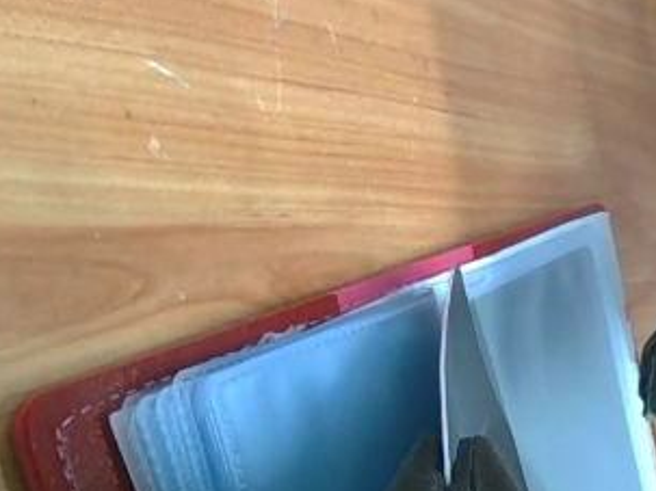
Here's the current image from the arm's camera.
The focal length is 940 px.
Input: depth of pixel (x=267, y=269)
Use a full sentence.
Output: Pixel (x=267, y=269) lies at roughly 15.4 centimeters from the camera.
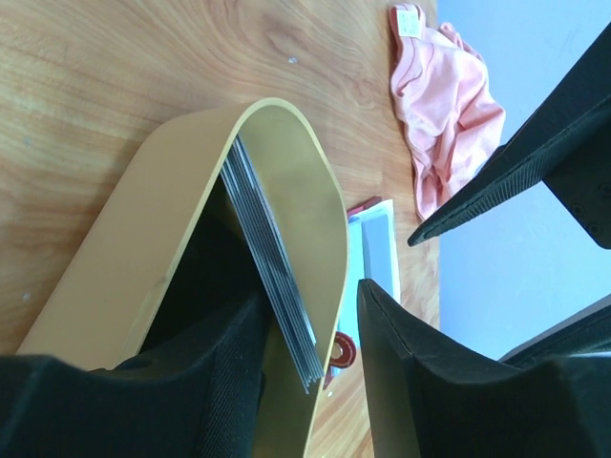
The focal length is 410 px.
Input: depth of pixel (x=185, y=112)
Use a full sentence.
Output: Pixel (x=185, y=112) lies at roughly 16.0 centimeters from the camera.
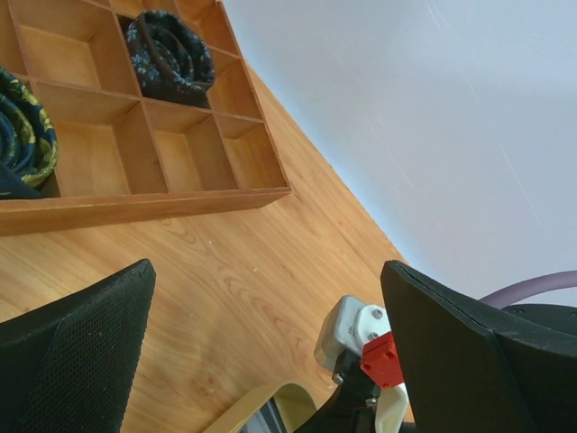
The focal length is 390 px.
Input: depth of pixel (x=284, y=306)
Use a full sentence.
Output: Pixel (x=284, y=306) lies at roughly 43.5 centimeters from the camera.
